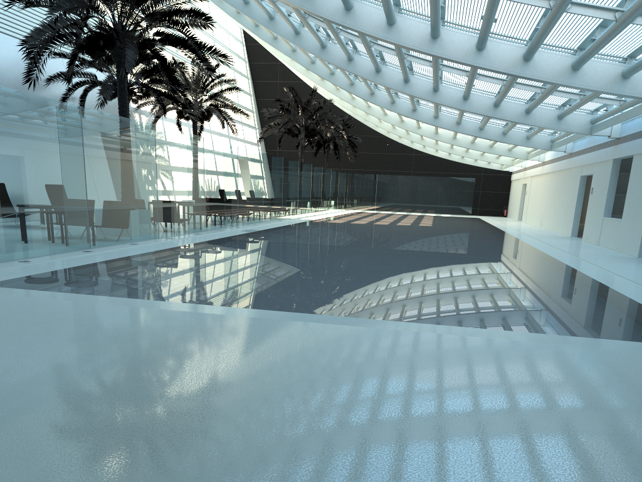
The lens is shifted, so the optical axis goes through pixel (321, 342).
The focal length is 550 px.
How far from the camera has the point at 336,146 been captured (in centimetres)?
3846

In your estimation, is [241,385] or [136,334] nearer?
[241,385]

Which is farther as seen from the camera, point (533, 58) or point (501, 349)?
point (533, 58)

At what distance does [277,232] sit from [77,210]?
804 centimetres

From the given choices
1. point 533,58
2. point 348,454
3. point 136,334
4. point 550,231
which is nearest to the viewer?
point 348,454

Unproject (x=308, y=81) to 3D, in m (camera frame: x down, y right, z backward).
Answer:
(-16.61, -0.78, -34.83)

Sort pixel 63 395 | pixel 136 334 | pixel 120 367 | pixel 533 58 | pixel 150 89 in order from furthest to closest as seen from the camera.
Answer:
pixel 150 89, pixel 533 58, pixel 136 334, pixel 120 367, pixel 63 395

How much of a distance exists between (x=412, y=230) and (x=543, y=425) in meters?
19.0

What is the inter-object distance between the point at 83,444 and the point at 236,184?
16804mm

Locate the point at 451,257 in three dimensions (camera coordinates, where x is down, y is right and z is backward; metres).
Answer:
(-1.96, 3.02, -12.61)

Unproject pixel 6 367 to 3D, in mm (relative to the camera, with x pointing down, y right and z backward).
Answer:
(177, -2256, -3921)

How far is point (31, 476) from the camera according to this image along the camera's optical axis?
2501mm

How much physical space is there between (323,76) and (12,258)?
59.6 ft

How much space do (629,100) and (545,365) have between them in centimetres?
1184

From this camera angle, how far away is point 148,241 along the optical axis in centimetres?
1288

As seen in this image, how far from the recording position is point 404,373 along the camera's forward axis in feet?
13.7

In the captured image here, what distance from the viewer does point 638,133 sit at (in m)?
14.8

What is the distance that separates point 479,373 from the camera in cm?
424

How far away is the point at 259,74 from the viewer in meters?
41.6

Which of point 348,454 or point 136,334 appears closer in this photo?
point 348,454

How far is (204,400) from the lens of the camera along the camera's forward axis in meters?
3.47

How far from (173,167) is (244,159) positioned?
216 inches

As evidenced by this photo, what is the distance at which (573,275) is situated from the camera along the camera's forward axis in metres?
10.5
